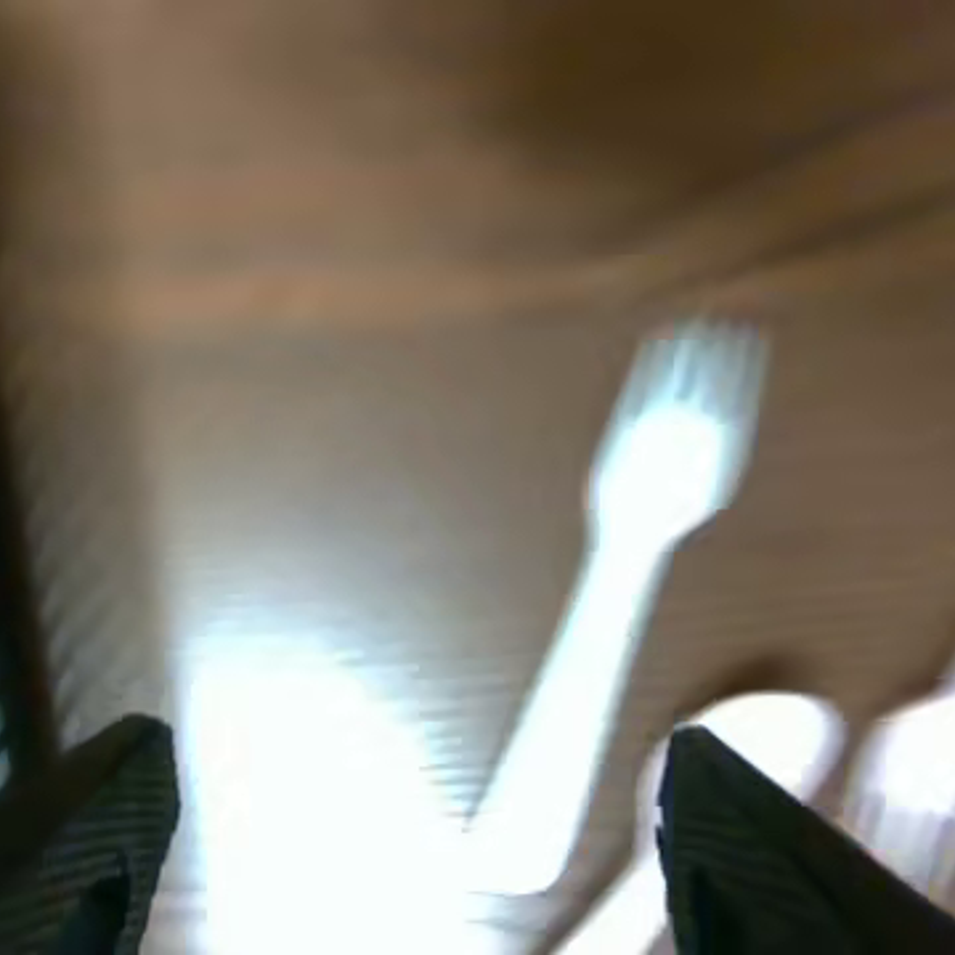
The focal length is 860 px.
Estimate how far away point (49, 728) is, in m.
0.24
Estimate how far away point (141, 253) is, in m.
0.22
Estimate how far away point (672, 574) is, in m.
0.23
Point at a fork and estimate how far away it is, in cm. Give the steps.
Pixel: (659, 518)
Endpoints: (488, 892), (727, 325)
Size in pixels = sqrt((727 - 488)^2 + (892 - 325)^2) = 615 px
Real size: about 17.0 cm
Distance from the camera = focal length * real size / size in pixels = 860 * 17.0 / 615 = 23.8 cm
